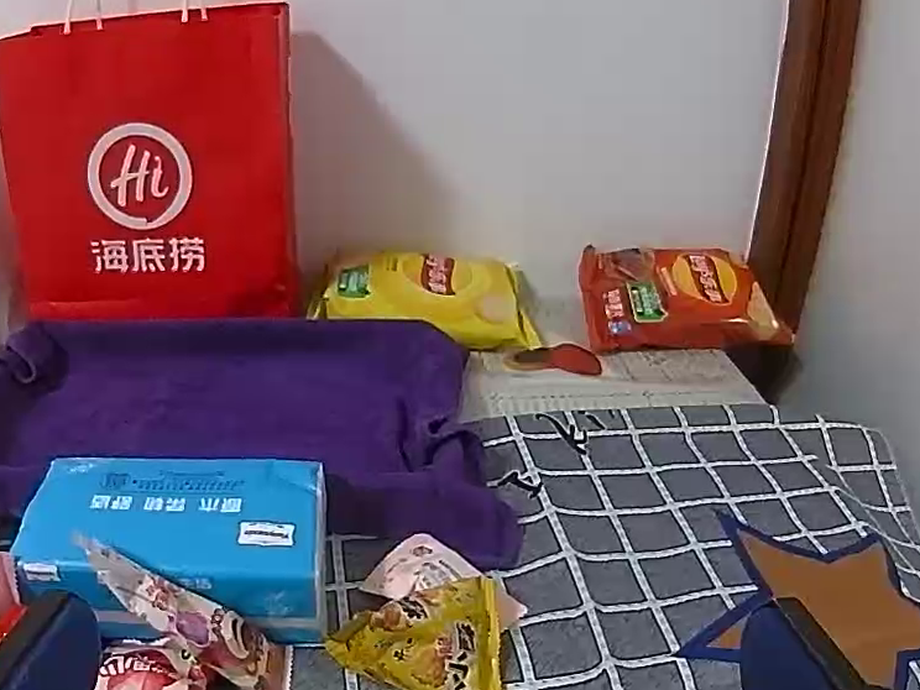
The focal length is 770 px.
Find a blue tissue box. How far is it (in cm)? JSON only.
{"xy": [235, 531], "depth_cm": 34.8}
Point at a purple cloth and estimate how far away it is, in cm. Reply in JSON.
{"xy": [353, 396], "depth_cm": 55.0}
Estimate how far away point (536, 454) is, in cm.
50.0
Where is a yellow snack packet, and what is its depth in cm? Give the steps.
Location: (469, 302)
Edge pixels: (321, 286), (523, 309)
Span in pixels = √((523 - 321)² + (309 - 286)²) = 203 px
Real span ≈ 16.9 cm
Distance from the camera = focal length × real span / span in pixels = 770 × 16.9 / 203 = 64.1 cm
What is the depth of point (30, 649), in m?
0.087
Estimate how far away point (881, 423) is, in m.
0.575
